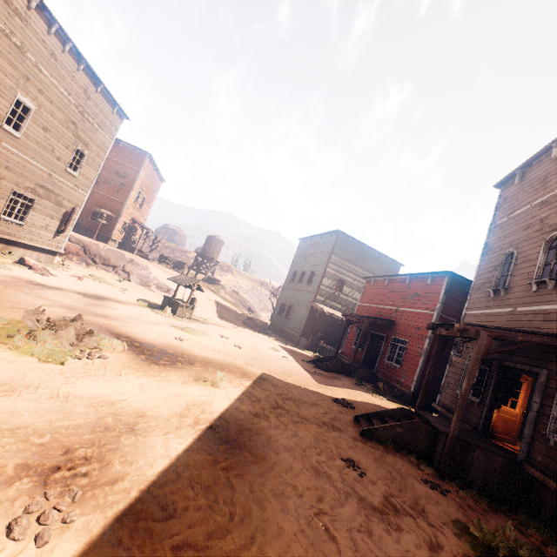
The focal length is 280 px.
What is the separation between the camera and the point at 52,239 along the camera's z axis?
56.5 feet

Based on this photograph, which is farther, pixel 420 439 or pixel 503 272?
pixel 503 272

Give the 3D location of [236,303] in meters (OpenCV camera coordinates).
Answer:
(-5.76, 3.38, 38.00)

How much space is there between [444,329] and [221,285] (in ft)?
123

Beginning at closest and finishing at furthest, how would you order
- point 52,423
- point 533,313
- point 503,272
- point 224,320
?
point 52,423 < point 533,313 < point 503,272 < point 224,320

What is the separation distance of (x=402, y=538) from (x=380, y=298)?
15915 mm

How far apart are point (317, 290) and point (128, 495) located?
22.6 m

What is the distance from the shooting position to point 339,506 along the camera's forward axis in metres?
4.10

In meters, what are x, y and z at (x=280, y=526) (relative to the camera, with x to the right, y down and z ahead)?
(0.03, 2.98, 3.35)

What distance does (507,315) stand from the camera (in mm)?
9156

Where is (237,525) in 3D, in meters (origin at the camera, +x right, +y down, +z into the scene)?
(-0.47, 2.78, 3.13)

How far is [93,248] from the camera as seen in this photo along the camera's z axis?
80.4 ft

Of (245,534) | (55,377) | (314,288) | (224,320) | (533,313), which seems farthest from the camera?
(314,288)

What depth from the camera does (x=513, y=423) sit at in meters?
8.73

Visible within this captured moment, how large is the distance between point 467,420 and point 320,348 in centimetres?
1421

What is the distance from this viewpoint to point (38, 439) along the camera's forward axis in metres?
3.29

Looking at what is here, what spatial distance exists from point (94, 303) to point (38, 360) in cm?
713

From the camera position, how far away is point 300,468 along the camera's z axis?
4.69 meters

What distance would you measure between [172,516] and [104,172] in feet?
116

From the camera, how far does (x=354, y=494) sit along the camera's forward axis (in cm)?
451

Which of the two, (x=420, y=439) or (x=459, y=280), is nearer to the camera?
(x=420, y=439)

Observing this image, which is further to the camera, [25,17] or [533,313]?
[25,17]

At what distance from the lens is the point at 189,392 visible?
607cm
